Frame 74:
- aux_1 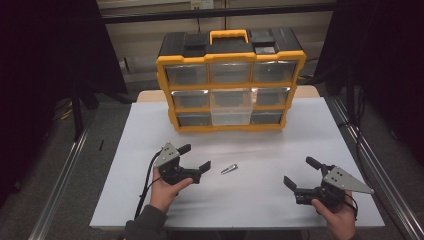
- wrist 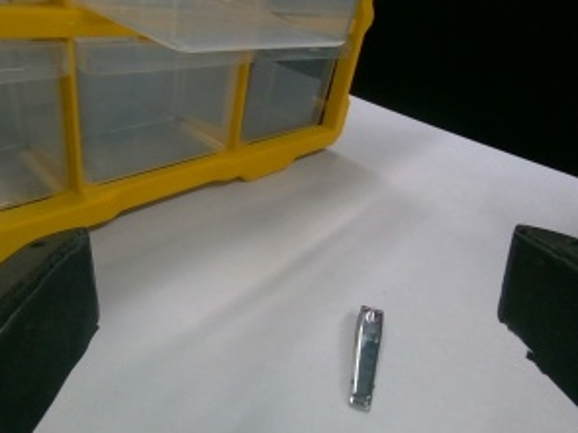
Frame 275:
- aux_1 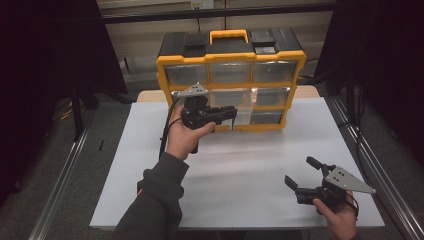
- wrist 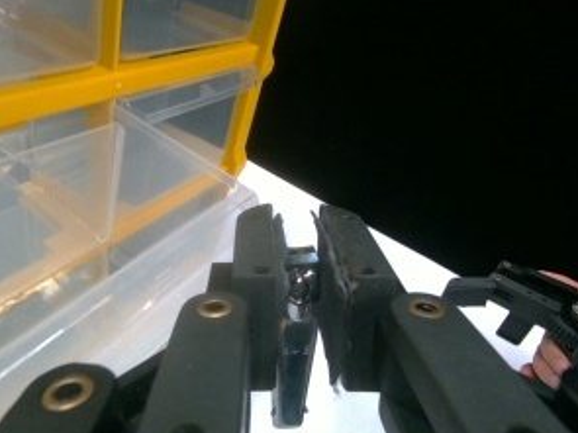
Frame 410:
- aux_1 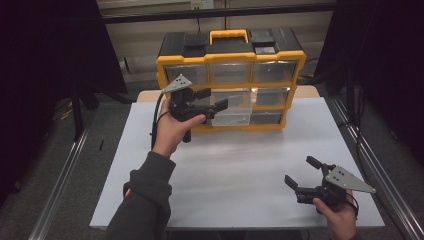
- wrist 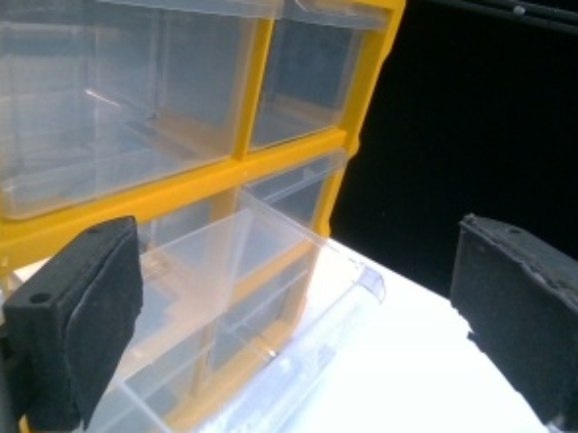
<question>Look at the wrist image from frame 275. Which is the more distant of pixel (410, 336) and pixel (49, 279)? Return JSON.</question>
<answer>{"value": "pixel (49, 279)"}</answer>
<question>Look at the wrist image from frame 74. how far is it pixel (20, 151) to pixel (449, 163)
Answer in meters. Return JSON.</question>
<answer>{"value_m": 0.394}</answer>
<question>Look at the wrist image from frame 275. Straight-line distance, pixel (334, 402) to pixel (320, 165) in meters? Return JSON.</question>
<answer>{"value_m": 1.024}</answer>
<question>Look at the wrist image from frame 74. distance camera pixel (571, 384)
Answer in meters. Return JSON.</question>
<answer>{"value_m": 0.079}</answer>
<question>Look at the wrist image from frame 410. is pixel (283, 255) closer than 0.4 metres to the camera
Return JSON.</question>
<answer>{"value": true}</answer>
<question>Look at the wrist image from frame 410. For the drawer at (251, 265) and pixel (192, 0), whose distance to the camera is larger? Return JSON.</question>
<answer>{"value": "drawer at (251, 265)"}</answer>
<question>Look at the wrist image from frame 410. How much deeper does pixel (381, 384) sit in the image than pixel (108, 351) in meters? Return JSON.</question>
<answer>{"value_m": 0.322}</answer>
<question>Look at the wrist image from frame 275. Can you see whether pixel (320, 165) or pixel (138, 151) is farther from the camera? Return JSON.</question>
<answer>{"value": "pixel (320, 165)"}</answer>
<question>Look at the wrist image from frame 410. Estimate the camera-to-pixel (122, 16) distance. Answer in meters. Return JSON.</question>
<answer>{"value_m": 0.131}</answer>
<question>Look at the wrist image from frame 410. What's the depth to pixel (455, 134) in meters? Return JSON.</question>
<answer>{"value_m": 1.134}</answer>
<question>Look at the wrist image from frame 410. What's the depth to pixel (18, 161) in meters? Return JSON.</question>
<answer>{"value_m": 0.121}</answer>
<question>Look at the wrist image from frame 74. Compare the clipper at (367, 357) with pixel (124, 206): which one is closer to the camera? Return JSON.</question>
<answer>{"value": "clipper at (367, 357)"}</answer>
